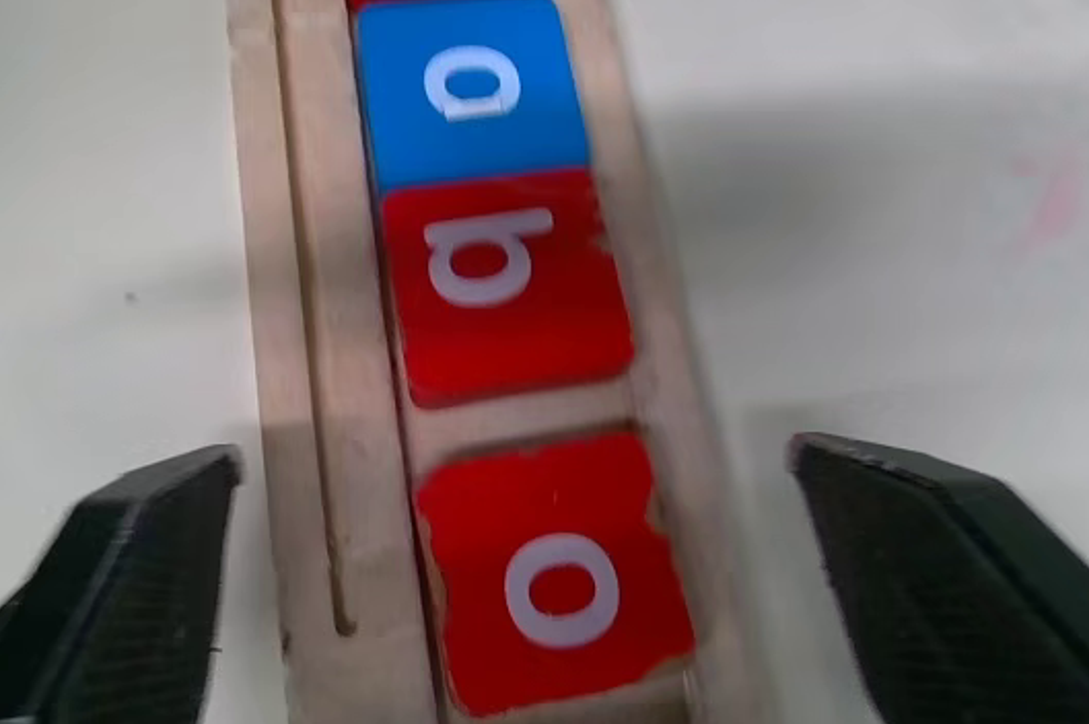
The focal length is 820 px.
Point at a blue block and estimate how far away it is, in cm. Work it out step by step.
Location: (468, 89)
Edge pixels: (362, 103), (570, 71)
Size in the image = √((570 − 362)² + (103 − 71)²) = 210 px
Real size ≈ 3.3 cm
Depth = focal length × real size ÷ size in the image = 820 × 3.3 ÷ 210 = 12.9 cm
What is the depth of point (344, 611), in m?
0.11
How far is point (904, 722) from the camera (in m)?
0.08
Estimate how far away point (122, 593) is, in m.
0.07
